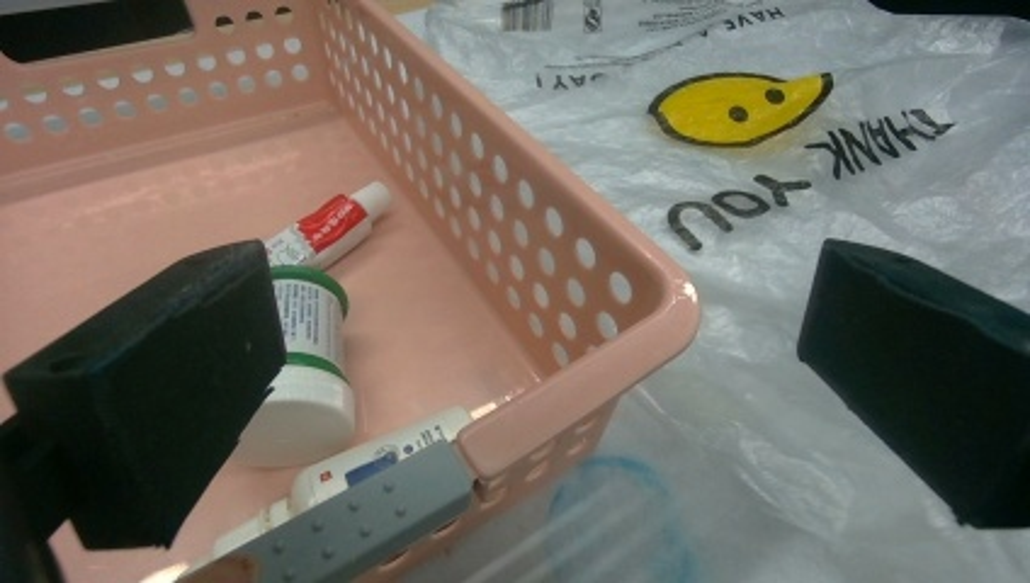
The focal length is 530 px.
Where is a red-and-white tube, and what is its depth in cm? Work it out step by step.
Location: (329, 224)
Opposite edges: (318, 209), (347, 254)
Size in the image = √((347 - 318)² + (254 - 209)²) = 54 px
True size ≈ 2.3 cm
Distance from the camera = focal length × true size / size in the image = 530 × 2.3 / 54 = 22.6 cm
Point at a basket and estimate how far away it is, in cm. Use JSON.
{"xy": [632, 302], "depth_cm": 13.6}
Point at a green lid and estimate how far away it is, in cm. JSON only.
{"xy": [317, 278], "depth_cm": 18.0}
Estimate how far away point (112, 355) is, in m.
0.053
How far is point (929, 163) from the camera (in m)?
0.306
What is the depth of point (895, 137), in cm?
32.2
